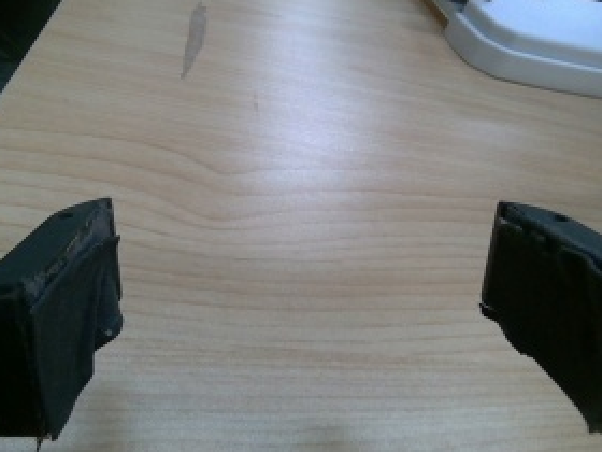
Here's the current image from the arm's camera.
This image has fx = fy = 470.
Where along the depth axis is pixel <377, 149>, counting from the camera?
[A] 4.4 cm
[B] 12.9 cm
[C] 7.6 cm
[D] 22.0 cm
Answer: [D] 22.0 cm
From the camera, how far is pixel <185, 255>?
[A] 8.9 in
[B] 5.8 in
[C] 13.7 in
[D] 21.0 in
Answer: [B] 5.8 in
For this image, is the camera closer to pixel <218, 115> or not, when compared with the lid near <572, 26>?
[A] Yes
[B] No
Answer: [A] Yes
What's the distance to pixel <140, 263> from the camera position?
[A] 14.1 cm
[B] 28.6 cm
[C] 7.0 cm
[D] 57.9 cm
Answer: [A] 14.1 cm
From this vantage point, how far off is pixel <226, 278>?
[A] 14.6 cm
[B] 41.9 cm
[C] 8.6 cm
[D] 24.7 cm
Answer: [A] 14.6 cm
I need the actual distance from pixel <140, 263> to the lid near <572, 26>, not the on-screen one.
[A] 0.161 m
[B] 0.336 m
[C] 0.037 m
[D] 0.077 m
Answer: [B] 0.336 m
